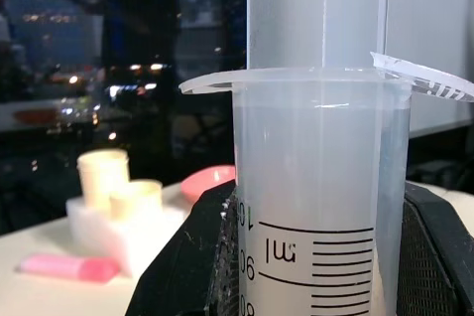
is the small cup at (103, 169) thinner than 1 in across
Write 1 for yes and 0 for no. 0
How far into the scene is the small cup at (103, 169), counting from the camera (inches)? I'd say 18.9 in.
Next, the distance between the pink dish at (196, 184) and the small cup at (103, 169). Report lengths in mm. Somewhere around 189 mm.
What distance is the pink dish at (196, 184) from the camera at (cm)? 64.9 cm, roughly.
